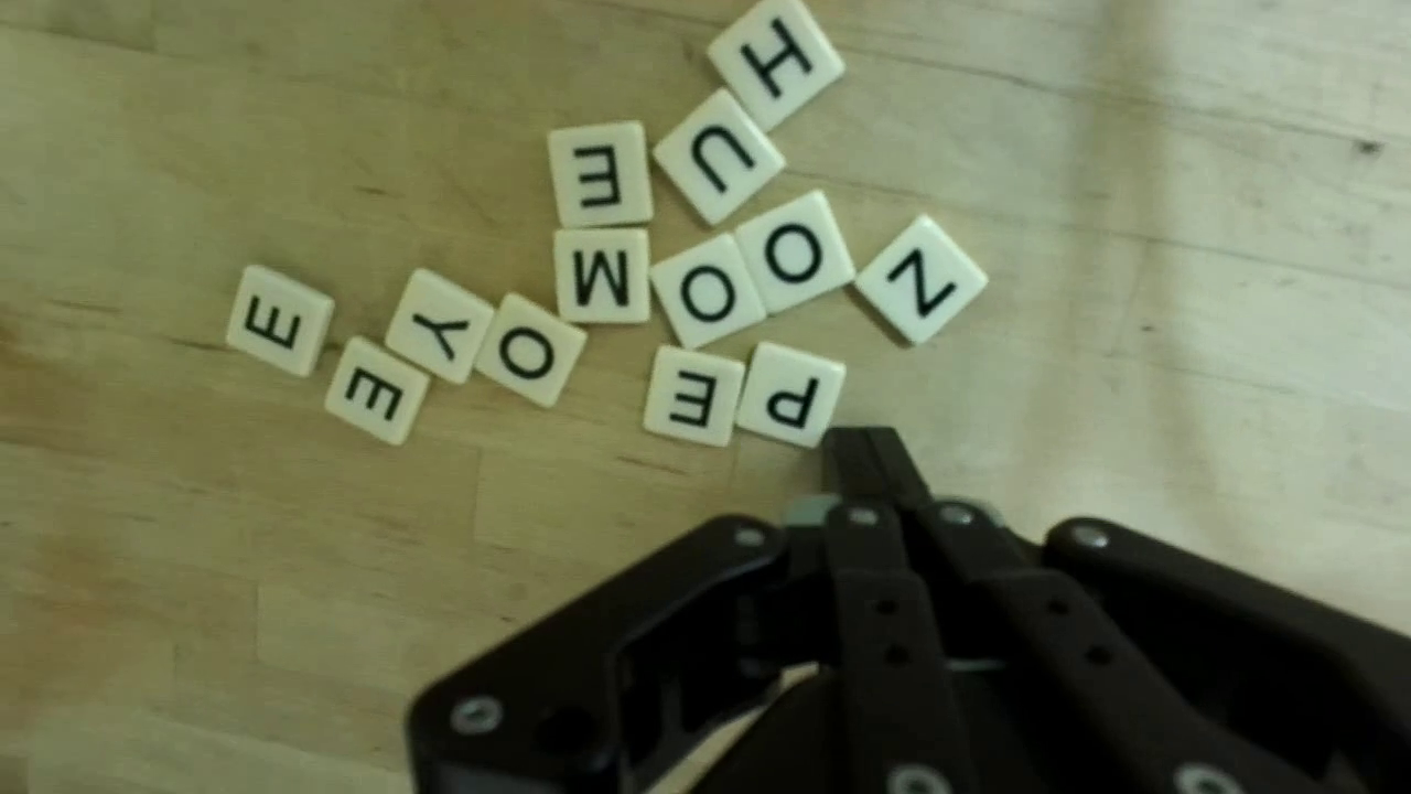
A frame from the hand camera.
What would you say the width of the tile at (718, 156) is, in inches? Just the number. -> 0.7
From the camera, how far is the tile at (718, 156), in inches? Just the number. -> 6.0
